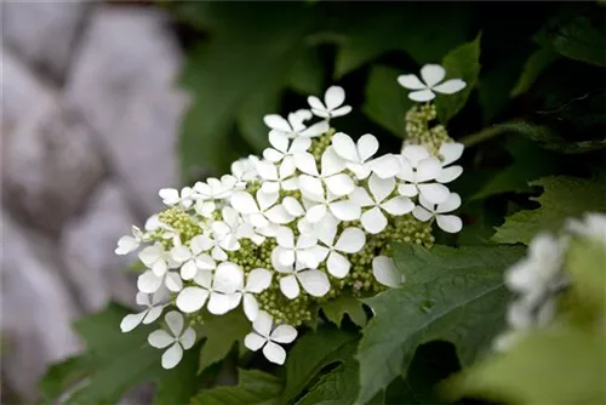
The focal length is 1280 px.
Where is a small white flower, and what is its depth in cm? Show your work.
Pixel: (429, 84)
Edge pixels: (400, 84), (464, 83)
Size in pixels = √((464 − 400)² + (84 − 83)²) = 64 px
True size ≈ 3.2 cm
Depth = focal length × true size / size in pixels = 1280 × 3.2 / 64 = 64.0 cm
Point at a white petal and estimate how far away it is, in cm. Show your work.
Pixel: (384, 166)
Edge pixels: (366, 166), (399, 165)
Size in pixels = √((399 − 366)² + (166 − 165)²) = 33 px
True size ≈ 1.5 cm
Depth = focal length × true size / size in pixels = 1280 × 1.5 / 33 = 58.2 cm
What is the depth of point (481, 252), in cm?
56.0
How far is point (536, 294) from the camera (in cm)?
44.7
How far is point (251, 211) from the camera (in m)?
0.562
